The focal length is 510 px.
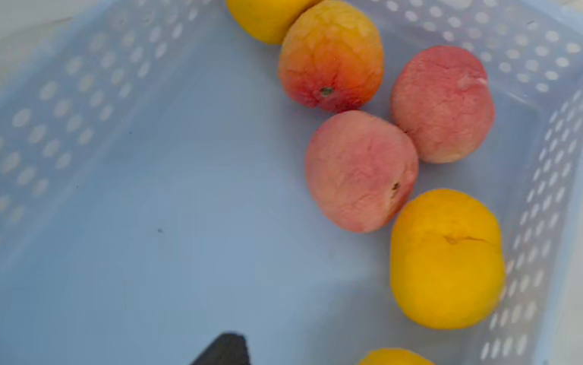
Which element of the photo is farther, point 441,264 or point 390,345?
point 390,345

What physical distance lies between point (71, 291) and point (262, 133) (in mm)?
114

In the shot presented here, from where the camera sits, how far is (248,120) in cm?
32.8

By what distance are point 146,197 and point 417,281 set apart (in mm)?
153

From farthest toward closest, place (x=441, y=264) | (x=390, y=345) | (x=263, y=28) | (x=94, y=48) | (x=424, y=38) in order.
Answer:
(x=424, y=38), (x=263, y=28), (x=390, y=345), (x=94, y=48), (x=441, y=264)

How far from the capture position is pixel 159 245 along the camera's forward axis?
12.10 inches

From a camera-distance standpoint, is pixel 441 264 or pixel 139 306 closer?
pixel 441 264

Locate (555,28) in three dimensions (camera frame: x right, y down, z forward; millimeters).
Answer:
(156, -84, 273)

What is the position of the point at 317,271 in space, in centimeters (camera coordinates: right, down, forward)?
(1.7, 4.4, 30.2)

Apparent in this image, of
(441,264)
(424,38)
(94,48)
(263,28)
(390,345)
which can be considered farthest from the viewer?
(424,38)

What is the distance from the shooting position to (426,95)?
28.0cm

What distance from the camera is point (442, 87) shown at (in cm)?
27.7

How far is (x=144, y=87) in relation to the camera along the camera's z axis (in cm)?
32.2

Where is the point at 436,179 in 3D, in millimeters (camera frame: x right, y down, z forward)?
(91, -1, 319)

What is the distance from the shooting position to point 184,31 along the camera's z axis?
0.328 meters

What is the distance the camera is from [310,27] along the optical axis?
28.7 cm

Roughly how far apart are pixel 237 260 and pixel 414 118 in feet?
0.389

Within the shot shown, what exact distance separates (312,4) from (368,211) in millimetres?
123

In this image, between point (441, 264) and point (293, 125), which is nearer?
point (441, 264)

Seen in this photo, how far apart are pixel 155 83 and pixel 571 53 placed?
0.252m

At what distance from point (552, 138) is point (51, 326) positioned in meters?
0.279

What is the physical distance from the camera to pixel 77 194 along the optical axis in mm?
314

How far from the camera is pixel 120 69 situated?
294 mm
